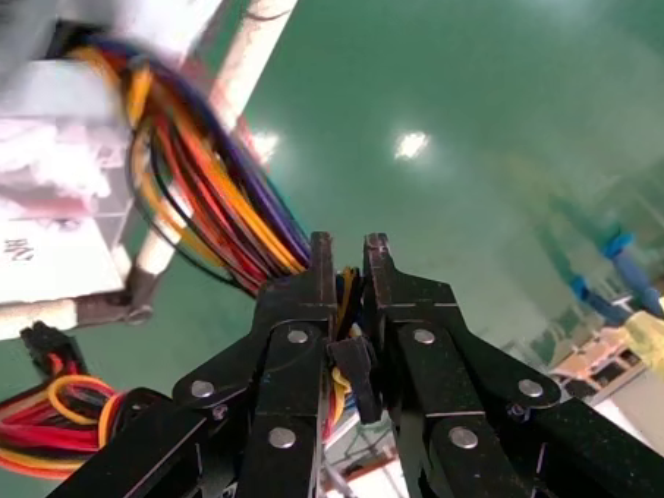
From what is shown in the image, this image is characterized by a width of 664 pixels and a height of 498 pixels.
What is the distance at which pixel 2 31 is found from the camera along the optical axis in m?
0.389

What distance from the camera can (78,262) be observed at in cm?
49.7

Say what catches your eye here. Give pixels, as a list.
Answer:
- wires [186, 177]

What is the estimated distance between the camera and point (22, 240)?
0.482 m

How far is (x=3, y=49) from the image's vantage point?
39.8cm
